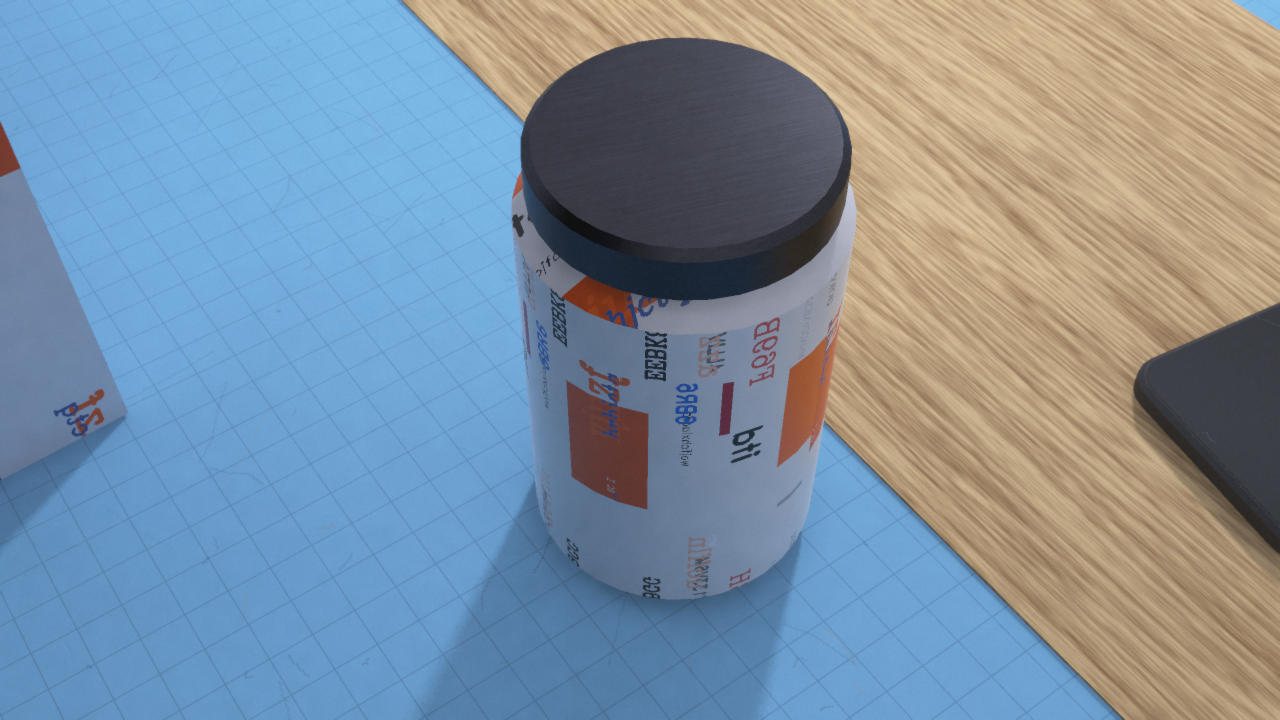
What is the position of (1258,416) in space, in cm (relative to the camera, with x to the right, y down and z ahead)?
(17.6, 1.6, 41.1)

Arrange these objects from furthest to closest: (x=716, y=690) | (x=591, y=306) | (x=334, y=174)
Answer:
(x=334, y=174)
(x=716, y=690)
(x=591, y=306)

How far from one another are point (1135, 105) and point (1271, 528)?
0.18m

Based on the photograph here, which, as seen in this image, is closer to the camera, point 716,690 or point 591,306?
point 591,306

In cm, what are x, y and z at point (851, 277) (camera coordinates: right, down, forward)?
(6.7, -2.6, 45.6)

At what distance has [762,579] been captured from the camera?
387mm

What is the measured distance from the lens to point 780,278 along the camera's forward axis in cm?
29.5

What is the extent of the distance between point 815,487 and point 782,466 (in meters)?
0.06

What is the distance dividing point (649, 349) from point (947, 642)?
0.13 m

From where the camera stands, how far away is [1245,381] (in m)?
0.42

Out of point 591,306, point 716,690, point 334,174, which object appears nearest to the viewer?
point 591,306

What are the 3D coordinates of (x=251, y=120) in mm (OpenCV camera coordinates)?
(-136, -84, 505)

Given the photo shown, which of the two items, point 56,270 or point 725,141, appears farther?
point 56,270

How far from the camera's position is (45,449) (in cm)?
40.9

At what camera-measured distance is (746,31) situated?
21.10 inches

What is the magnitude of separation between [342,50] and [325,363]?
15.0 centimetres

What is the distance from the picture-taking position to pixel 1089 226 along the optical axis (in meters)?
0.47

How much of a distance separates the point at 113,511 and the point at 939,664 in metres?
0.23

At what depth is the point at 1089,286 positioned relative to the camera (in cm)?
45.4

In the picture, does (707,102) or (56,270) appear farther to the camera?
(56,270)

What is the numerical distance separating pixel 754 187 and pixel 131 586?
206 mm

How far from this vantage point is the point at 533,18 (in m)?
0.54

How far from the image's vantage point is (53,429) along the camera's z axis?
0.41 m
